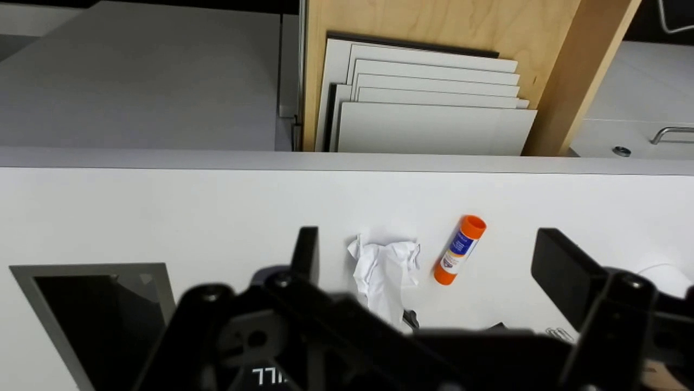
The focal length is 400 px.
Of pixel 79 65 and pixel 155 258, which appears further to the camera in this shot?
pixel 79 65

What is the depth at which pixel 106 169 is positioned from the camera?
0.39m

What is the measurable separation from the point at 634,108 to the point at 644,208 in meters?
0.33

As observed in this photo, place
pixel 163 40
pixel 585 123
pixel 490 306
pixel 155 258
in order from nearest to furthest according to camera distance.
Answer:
pixel 155 258
pixel 490 306
pixel 585 123
pixel 163 40

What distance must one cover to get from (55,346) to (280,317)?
1.871 ft

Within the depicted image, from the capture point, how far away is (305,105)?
1.489 ft

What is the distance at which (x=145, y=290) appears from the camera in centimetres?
49.3

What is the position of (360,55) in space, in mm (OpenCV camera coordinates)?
(13, -178, 500)

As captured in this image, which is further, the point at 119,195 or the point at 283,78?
the point at 283,78

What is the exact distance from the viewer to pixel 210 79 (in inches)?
25.46

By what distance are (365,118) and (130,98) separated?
333mm

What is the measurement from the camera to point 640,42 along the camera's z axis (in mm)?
1234

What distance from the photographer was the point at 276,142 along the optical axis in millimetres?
521

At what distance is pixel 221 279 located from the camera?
497mm

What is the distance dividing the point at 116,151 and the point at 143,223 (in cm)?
8.0

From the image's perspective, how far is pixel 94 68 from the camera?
0.64m

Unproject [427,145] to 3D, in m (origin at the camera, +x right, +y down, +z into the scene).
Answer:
(0.113, -0.075, 0.579)

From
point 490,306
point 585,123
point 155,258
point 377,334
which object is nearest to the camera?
point 377,334

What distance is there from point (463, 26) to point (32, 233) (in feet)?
1.80

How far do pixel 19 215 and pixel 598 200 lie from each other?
66.1cm

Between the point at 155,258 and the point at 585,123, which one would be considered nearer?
the point at 155,258

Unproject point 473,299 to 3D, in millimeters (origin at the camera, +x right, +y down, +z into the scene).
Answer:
(184, 153, 596)

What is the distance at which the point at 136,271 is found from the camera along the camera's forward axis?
465 millimetres
